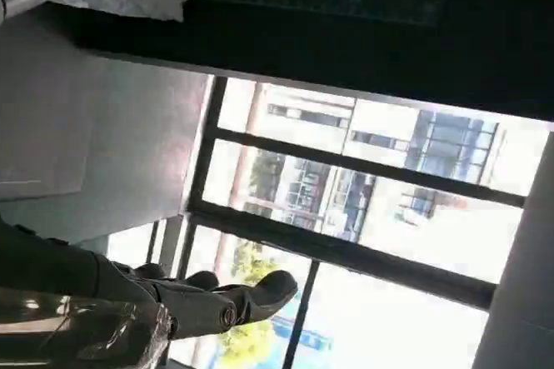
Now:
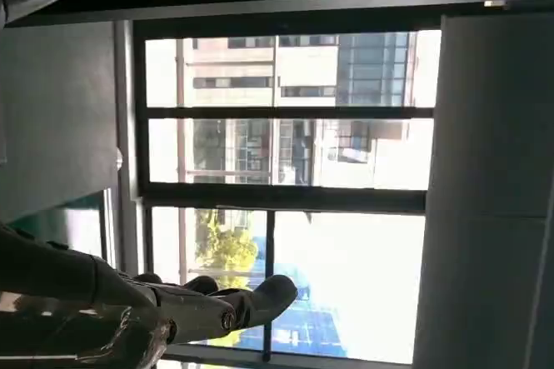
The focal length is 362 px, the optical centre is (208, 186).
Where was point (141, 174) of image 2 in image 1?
[195, 189]
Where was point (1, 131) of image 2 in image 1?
[85, 157]
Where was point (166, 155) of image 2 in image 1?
[223, 176]
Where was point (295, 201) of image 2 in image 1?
[341, 254]
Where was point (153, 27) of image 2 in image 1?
hidden
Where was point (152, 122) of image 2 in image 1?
[218, 141]
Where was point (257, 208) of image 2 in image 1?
[300, 253]
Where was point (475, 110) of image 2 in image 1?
out of view
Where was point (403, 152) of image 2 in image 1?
[473, 229]
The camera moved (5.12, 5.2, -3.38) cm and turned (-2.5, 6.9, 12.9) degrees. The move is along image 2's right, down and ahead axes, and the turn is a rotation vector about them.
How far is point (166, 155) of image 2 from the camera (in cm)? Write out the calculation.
Same point in image 1: (223, 176)
Lens distortion: small
Without the rotation = (223, 176) rotated by (2.5, -6.9, -12.9) degrees = (175, 162)
Disparity in x = 175 − 166 = 9 px, too small to triangulate
Estimated depth ≈ 260.9 cm
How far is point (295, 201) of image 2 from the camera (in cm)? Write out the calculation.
Same point in image 1: (341, 254)
Lens distortion: small
Without the rotation = (341, 254) rotated by (2.5, -6.9, -12.9) degrees = (303, 210)
Disparity in y = 210 − 201 = 9 px, too small to triangulate
Estimated depth ≈ 249.6 cm
